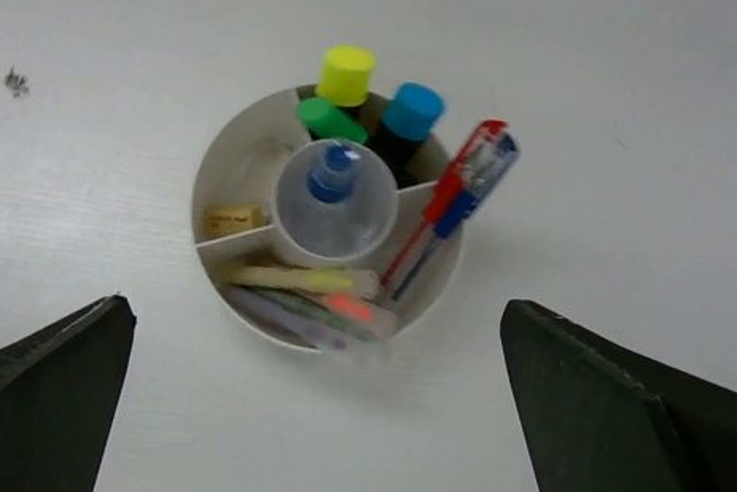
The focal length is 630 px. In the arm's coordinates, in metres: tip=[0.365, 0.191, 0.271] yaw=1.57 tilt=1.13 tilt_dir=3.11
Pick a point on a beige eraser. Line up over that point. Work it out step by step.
Beige eraser: pixel (225, 220)
Going straight down, the gripper lands at: (291, 367)
Offset right in the picture ≈ -0.038 m
Offset up in the picture ≈ 0.075 m
Picture right, in the arm's axes = (cos(yaw), sin(yaw)) = (cos(1.57), sin(1.57)) = (0.001, 1.000)
Picture up, in the arm's axes = (-sin(yaw), cos(yaw)) = (-1.000, 0.001)
Move = offset right × picture right + offset up × picture up = -0.038 × (0.001, 1.000) + 0.075 × (-1.000, 0.001) = (-0.075, -0.038) m
Target = tip + move = (0.365, 0.191) + (-0.075, -0.038) = (0.290, 0.153) m
Distance to move = √((-0.075)² + (-0.038)²) = 0.084 m
Lined up before moving (within 0.02 m)? 0.084 ≥ 0.02, so no
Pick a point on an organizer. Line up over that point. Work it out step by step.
Organizer: pixel (260, 139)
Going straight down, the gripper lands at: (291, 367)
Offset right in the picture ≈ -0.020 m
Offset up in the picture ≈ 0.121 m
Picture right, in the arm's axes = (cos(yaw), sin(yaw)) = (cos(1.57), sin(1.57)) = (0.001, 1.000)
Picture up, in the arm's axes = (-sin(yaw), cos(yaw)) = (-1.000, 0.001)
Move = offset right × picture right + offset up × picture up = -0.020 × (0.001, 1.000) + 0.121 × (-1.000, 0.001) = (-0.121, -0.020) m
Target = tip + move = (0.365, 0.191) + (-0.121, -0.020) = (0.244, 0.171) m
Distance to move = √((-0.121)² + (-0.020)²) = 0.123 m
Lined up before moving (within 0.02 m)? 0.123 ≥ 0.02, so no
